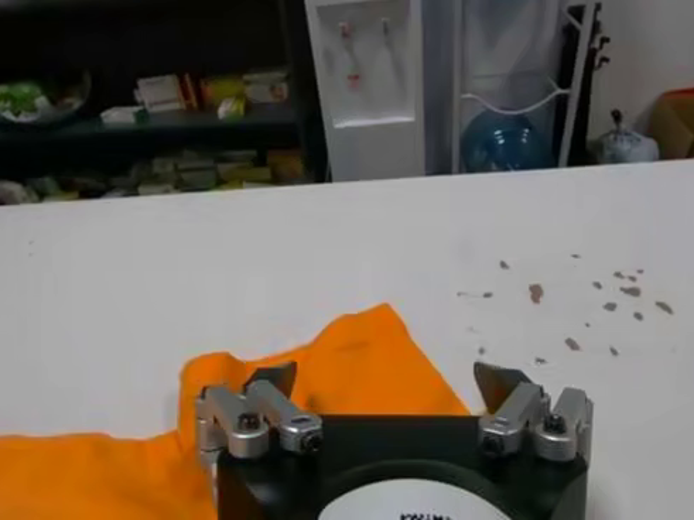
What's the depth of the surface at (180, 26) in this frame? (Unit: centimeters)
157.6 cm.
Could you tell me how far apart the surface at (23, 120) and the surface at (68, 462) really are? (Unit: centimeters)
171.3 cm.
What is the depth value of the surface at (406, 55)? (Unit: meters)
1.254 m.
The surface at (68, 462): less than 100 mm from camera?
No.
